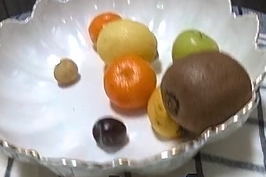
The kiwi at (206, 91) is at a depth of 17.7 cm.
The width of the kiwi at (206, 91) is 6.1 cm.
